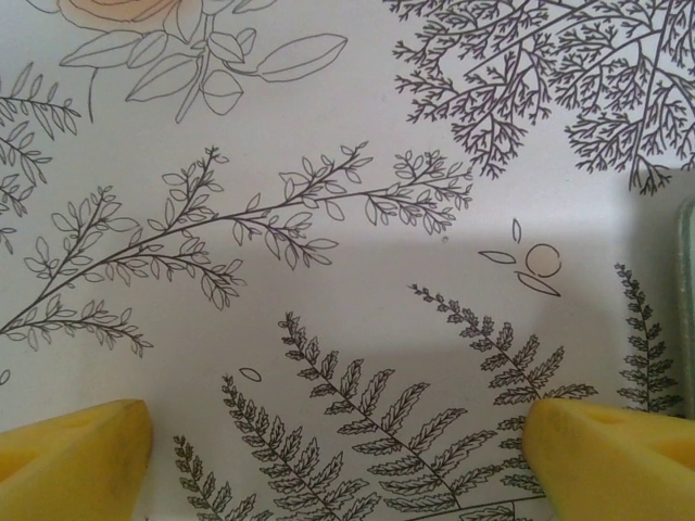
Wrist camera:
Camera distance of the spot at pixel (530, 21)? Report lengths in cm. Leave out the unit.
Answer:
8.9
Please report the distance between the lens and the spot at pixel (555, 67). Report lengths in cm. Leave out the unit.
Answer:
8.9
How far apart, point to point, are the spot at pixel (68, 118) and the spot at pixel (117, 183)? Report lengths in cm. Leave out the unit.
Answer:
1.9
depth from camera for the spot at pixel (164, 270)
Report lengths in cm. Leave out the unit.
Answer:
9.4
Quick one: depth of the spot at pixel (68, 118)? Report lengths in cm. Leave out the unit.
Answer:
9.5
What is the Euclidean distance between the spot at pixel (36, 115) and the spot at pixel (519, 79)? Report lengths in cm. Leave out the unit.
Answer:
10.8
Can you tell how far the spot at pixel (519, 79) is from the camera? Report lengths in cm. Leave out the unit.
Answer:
8.9
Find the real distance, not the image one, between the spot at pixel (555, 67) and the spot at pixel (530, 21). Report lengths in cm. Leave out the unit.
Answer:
1.1
